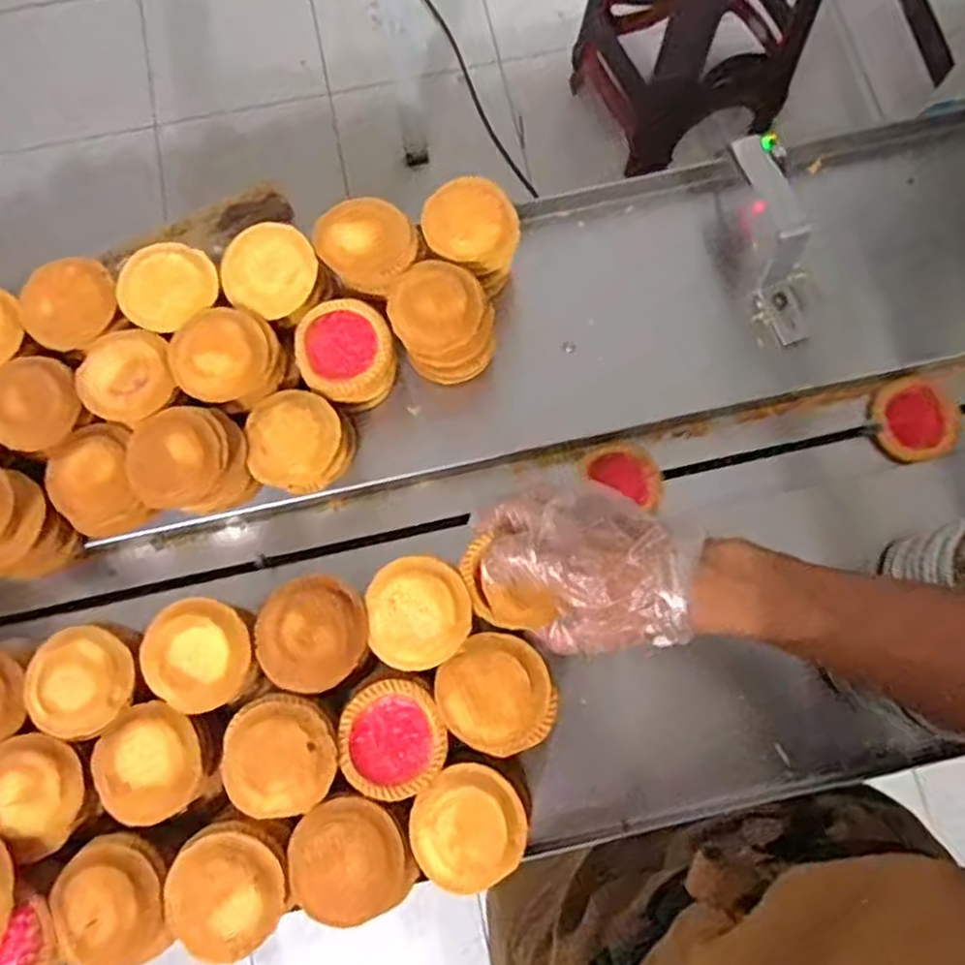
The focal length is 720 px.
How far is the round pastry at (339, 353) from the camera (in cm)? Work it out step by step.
Endpoints: (350, 298), (350, 407)
Actual span ≈ 8.2 cm
Span in pixels = 407 - 298 = 109 px
Distance = focal length × actual span / span in pixels = 720 × 8.2 / 109 = 54.2 cm
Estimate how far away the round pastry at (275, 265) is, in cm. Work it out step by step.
Endpoints: (219, 271), (319, 271)
Actual span ≈ 7.5 cm
Span in pixels = 319 - 219 = 100 px
Distance = focal length × actual span / span in pixels = 720 × 7.5 / 100 = 54.0 cm
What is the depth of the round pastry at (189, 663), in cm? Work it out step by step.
Endpoints: (196, 597), (196, 715)
Actual span ≈ 7.7 cm
Span in pixels = 715 - 597 = 118 px
Distance = focal length × actual span / span in pixels = 720 × 7.7 / 118 = 47.0 cm
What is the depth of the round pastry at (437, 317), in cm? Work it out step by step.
Endpoints: (441, 260), (441, 362)
Actual span ≈ 7.5 cm
Span in pixels = 362 - 260 = 102 px
Distance = focal length × actual span / span in pixels = 720 × 7.5 / 102 = 52.9 cm
